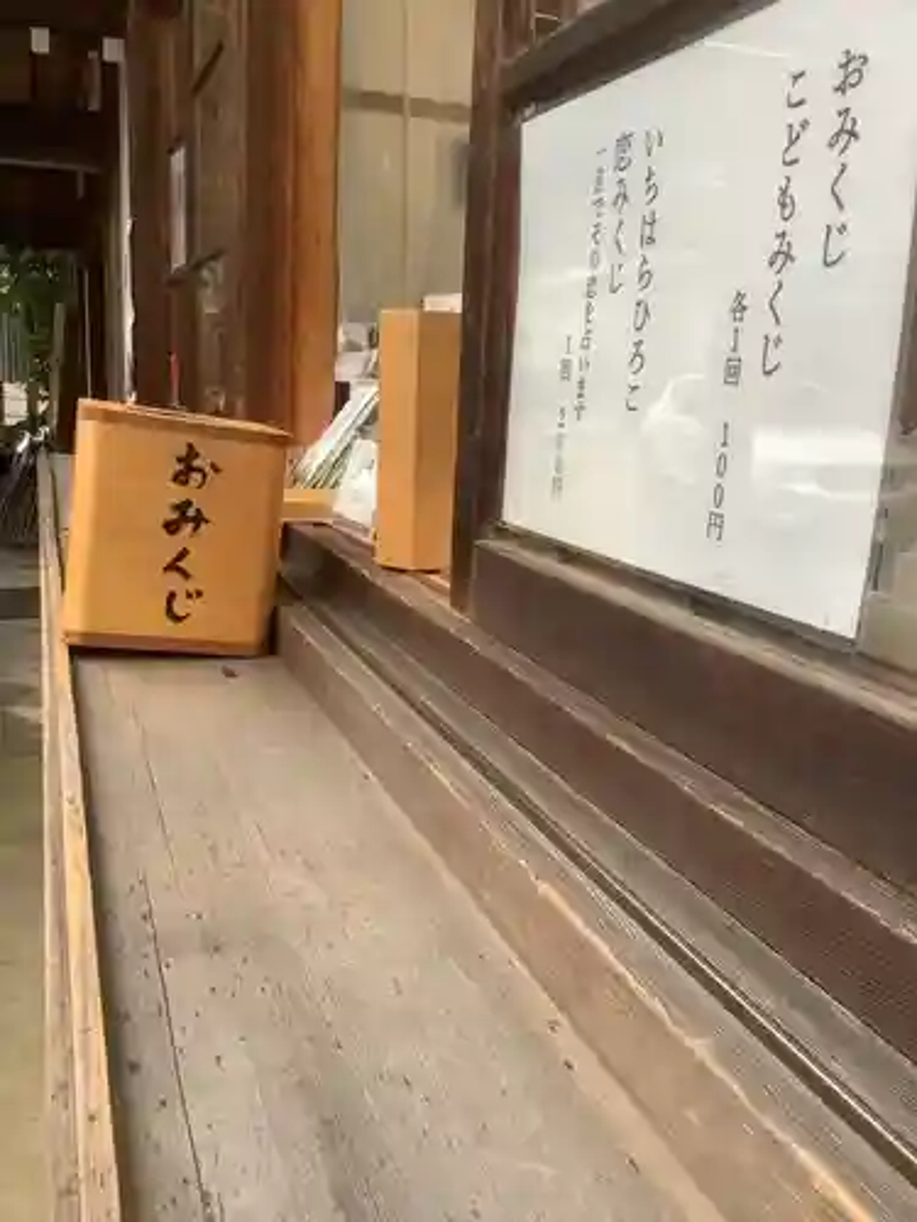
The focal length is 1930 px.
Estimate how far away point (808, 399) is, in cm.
164.1
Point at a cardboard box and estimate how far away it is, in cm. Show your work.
Location: (416, 438)
Edge pixels: (414, 568), (421, 311)
Apparent size = sqrt((421 - 414)**2 + (568 - 311)**2) = 257 px
True size ~ 31.0 cm
Depth = focal length * true size / apparent size = 1930 * 31.0 / 257 = 232.8 cm
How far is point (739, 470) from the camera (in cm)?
170.0
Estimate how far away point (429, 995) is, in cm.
173.1
